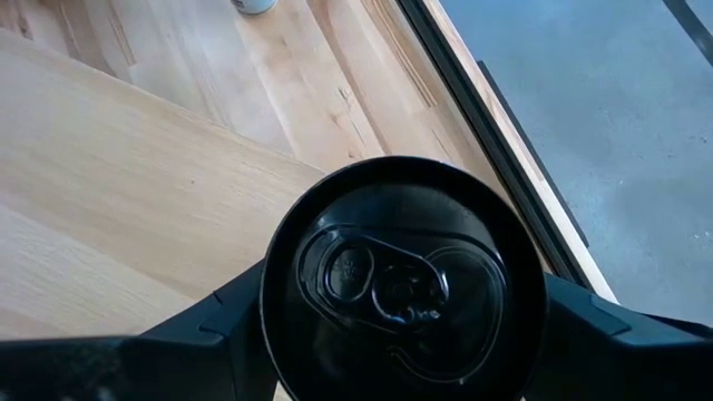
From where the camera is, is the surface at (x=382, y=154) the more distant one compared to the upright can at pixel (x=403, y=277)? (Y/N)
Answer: Y
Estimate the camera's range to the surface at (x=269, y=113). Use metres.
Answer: 0.398 metres
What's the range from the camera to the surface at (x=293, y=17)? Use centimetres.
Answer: 42.0 centimetres
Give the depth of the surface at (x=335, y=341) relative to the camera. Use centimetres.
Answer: 7.2 centimetres
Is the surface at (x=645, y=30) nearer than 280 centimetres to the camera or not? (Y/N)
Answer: Y
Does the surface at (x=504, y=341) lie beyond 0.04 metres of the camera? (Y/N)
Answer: Y
